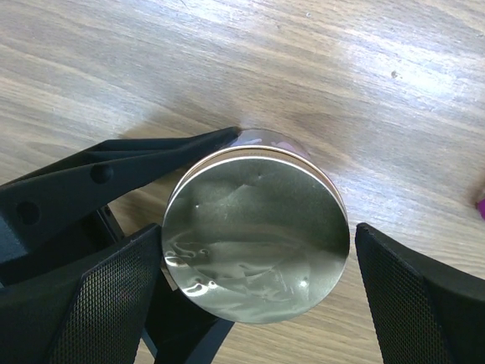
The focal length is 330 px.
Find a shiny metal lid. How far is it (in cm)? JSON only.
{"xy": [256, 230], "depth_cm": 14.1}
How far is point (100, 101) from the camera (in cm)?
19.4
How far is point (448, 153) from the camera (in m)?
0.197
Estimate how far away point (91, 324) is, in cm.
9.1
